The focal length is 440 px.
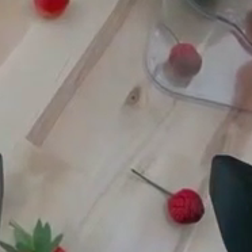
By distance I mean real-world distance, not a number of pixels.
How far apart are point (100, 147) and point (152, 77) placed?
6.6cm

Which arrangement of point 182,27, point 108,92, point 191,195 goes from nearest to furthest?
point 191,195, point 108,92, point 182,27

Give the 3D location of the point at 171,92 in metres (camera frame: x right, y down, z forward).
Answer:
(0.032, -0.024, 0.323)

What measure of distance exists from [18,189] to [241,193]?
0.205m

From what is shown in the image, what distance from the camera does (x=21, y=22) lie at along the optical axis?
12.51 inches

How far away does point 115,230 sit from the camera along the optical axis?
280 mm

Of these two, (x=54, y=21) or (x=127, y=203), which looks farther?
(x=54, y=21)

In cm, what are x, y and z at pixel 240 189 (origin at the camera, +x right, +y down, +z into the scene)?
(2.3, 1.3, 9.6)

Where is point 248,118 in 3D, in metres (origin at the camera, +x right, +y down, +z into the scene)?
(0.086, -0.006, 0.327)

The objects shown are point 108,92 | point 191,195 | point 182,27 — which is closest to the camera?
point 191,195

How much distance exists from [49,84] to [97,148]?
0.056 meters

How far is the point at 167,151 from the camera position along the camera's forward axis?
30.6cm

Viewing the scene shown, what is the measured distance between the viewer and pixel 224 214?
0.340 ft

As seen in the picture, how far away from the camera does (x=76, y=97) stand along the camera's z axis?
306 millimetres

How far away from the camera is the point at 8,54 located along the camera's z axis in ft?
1.008

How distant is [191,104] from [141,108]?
0.037m

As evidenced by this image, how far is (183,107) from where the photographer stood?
0.320 meters

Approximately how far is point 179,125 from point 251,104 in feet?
0.186

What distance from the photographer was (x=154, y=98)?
1.044 ft

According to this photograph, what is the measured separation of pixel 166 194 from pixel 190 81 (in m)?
0.085

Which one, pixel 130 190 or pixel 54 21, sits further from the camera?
pixel 54 21

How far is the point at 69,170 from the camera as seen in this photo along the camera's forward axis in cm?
28.8

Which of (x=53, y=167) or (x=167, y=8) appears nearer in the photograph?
(x=53, y=167)
